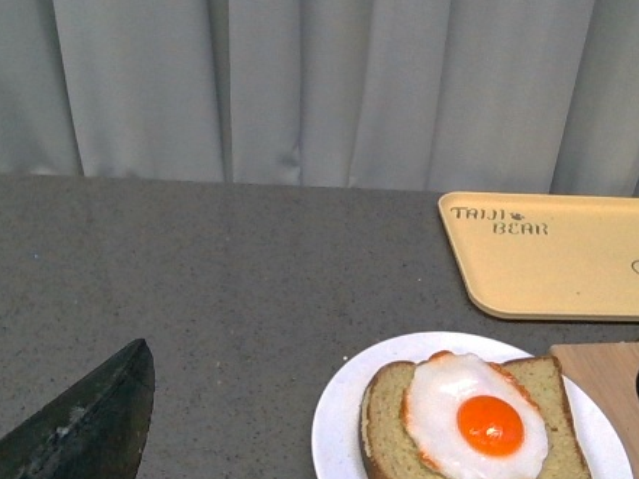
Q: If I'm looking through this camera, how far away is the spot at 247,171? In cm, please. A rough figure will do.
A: 72 centimeters.
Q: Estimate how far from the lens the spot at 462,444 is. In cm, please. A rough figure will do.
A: 34 centimeters from the camera.
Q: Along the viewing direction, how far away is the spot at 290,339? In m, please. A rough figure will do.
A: About 0.49 meters.
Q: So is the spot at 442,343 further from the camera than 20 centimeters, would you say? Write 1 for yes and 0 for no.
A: 1
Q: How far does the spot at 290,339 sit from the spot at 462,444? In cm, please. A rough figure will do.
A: Just about 19 centimeters.
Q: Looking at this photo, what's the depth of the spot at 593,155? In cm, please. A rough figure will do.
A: Maybe 71 centimeters.
